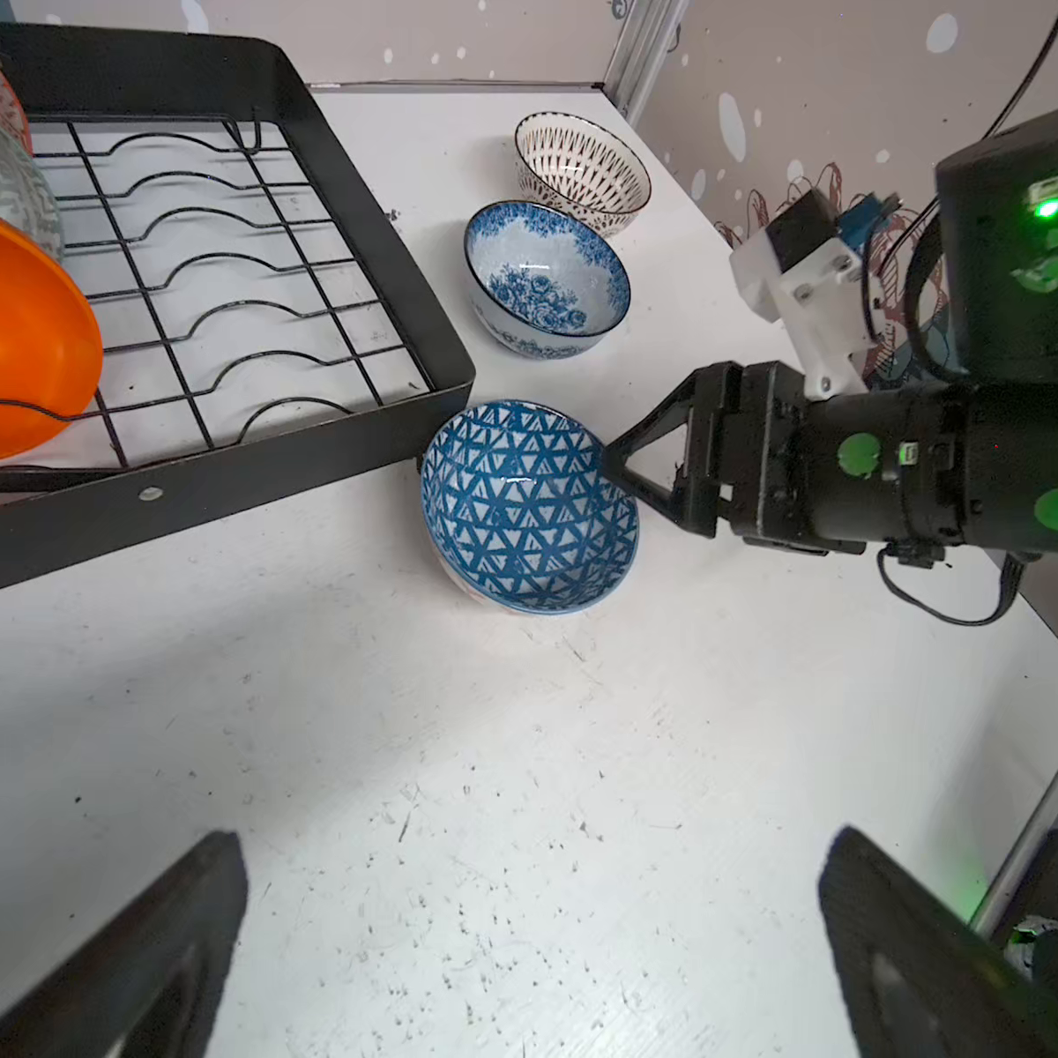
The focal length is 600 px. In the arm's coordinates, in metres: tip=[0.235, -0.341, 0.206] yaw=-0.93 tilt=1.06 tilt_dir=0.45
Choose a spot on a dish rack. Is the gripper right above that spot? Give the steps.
Dish rack: pixel (288, 368)
Spot straight below the gripper: (374, 899)
Offset right in the image ~ -0.081 m
Offset up in the image ~ 0.239 m
Image right, in the arm's axes = (cos(yaw), sin(yaw)) = (cos(-0.93), sin(-0.93)) = (0.598, -0.802)
Image up, in the arm's axes = (-sin(yaw), cos(yaw)) = (0.802, 0.598)
Move = offset right * image right + offset up * image up = -0.081 * (0.598, -0.802) + 0.239 * (0.802, 0.598) = (0.143, 0.208) m
Target = tip + move = (0.235, -0.341) + (0.143, 0.208) = (0.378, -0.133) m
Distance to move = sqrt(0.143**2 + 0.208**2) = 0.252 m
Lined up (within 0.02 m)? 0.252 >= 0.02, so no
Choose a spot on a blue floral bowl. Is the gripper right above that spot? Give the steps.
Blue floral bowl: pixel (553, 292)
Spot straight below the gripper: (374, 899)
Offset right in the image ~ 0.083 m
Offset up in the image ~ 0.367 m
Image right, in the arm's axes = (cos(yaw), sin(yaw)) = (cos(-0.93), sin(-0.93)) = (0.598, -0.802)
Image up, in the arm's axes = (-sin(yaw), cos(yaw)) = (0.802, 0.598)
Move = offset right * image right + offset up * image up = 0.083 * (0.598, -0.802) + 0.367 * (0.802, 0.598) = (0.344, 0.153) m
Target = tip + move = (0.235, -0.341) + (0.344, 0.153) = (0.579, -0.188) m
Distance to move = sqrt(0.344**2 + 0.153**2) = 0.376 m
Lined up (within 0.02 m)? 0.376 >= 0.02, so no
